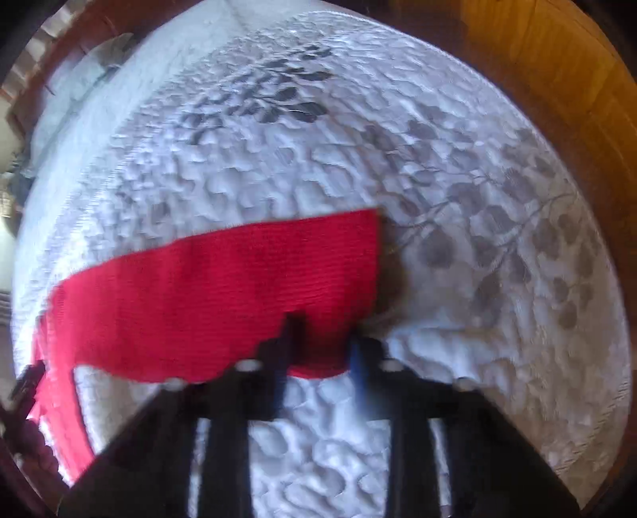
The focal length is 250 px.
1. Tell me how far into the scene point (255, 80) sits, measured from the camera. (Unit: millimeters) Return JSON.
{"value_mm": 191}
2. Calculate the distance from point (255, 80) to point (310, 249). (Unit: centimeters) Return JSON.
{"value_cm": 19.7}
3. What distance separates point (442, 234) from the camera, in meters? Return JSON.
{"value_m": 0.120}
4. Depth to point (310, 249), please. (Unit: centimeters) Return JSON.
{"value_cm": 12.8}
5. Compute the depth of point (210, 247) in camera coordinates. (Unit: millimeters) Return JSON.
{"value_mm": 144}
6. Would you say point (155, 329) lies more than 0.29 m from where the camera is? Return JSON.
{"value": false}
